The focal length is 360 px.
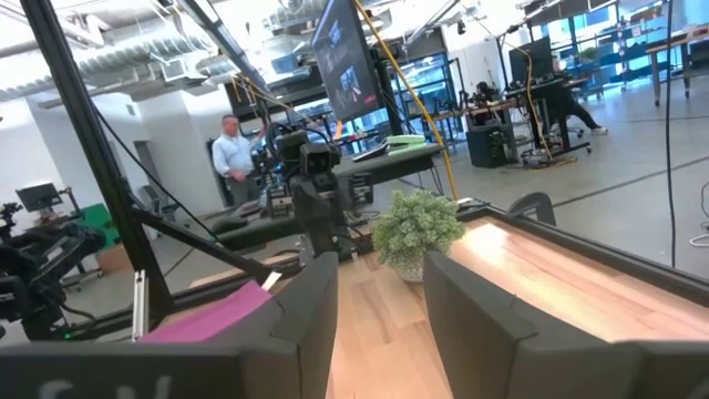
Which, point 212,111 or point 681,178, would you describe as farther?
point 212,111

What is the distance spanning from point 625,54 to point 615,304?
5.879m

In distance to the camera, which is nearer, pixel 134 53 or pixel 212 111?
pixel 134 53

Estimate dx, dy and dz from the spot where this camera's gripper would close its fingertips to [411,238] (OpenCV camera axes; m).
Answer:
(0.073, 0.034, 0.401)

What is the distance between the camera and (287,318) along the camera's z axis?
65mm

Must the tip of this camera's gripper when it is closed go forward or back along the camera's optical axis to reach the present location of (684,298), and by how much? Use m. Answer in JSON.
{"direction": "forward", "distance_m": 0.273}

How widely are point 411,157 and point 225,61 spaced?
4.335 m

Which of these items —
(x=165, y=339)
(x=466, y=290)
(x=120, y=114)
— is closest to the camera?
(x=466, y=290)

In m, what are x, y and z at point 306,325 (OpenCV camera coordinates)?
(-0.008, 0.022, 0.063)

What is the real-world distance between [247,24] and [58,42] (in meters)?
4.075

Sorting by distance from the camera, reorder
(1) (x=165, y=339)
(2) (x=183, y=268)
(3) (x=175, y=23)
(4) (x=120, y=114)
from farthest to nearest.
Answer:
1. (4) (x=120, y=114)
2. (3) (x=175, y=23)
3. (2) (x=183, y=268)
4. (1) (x=165, y=339)

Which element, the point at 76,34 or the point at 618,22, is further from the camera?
the point at 618,22

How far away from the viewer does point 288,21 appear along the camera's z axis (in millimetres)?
4295

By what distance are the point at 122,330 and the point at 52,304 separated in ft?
0.485

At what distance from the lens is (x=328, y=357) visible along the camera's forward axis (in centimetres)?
8.8

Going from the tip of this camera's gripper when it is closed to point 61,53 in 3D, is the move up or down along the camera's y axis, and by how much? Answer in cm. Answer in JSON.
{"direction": "up", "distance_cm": 27.9}

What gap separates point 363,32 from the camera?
0.983 m

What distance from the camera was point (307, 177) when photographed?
2.014ft

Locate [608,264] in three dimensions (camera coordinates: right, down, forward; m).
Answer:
(0.345, 0.084, 0.480)

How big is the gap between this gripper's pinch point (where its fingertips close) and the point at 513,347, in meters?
0.052

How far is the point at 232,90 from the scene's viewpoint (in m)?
4.858

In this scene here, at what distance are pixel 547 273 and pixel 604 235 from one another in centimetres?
212.4

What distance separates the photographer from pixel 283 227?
1.044 metres

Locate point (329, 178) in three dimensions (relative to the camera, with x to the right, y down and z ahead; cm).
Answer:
(-3.9, -3.9, 62.0)

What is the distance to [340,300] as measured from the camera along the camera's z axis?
59.8 centimetres

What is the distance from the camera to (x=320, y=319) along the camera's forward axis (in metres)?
0.075

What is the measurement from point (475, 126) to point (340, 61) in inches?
154.84
